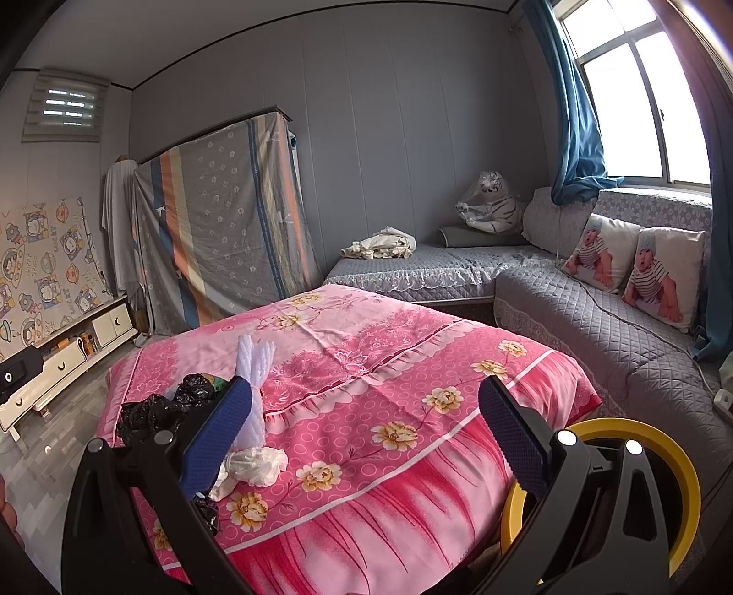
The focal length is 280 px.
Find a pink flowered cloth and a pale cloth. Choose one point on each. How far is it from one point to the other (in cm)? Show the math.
Pink flowered cloth: pixel (395, 480), depth ≈ 21.5 cm
Pale cloth: pixel (390, 242), depth ≈ 188.2 cm
Difference in the image plane ≈ 55.2 cm
Depth difference = 188.2 - 21.5 = 166.7 cm
Total distance = √(difference in the image plane² + depth difference²) = √(55.2² + 166.7²) = 175.6 cm
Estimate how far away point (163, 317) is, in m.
2.08
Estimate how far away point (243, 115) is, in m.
1.63
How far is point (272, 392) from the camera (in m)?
0.39
